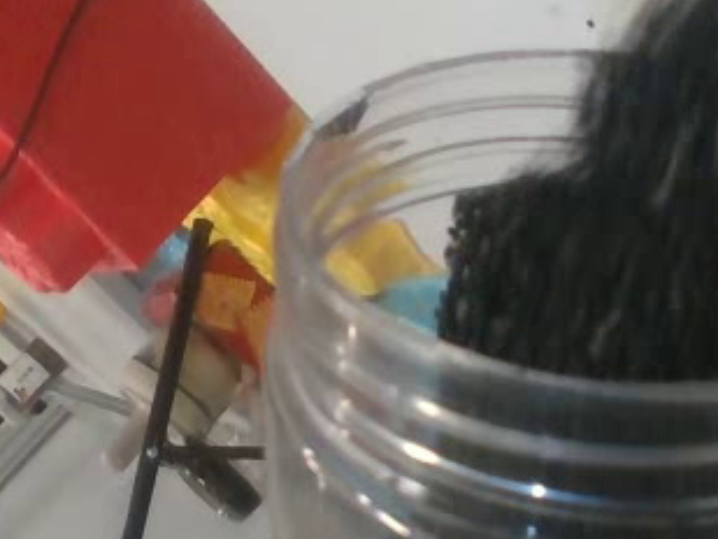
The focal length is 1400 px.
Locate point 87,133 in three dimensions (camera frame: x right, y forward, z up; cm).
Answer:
(-16.2, 83.5, 8.1)

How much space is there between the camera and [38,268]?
85.6 centimetres

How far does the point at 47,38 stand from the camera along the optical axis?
2.704 ft

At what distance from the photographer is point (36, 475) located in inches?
96.07

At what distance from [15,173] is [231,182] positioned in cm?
17.5

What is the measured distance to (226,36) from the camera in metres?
0.87

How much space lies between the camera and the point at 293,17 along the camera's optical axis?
1.855 ft

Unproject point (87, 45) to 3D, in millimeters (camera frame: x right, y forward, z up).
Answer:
(-161, 833, 133)

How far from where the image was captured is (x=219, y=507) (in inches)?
43.72

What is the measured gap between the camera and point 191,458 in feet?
3.49

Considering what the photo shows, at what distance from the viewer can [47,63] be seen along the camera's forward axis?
825 mm

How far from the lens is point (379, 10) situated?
1.695ft

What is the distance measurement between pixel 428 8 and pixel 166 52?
0.39 metres

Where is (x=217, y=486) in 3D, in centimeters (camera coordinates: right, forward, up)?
(-11.1, 109.2, -17.1)
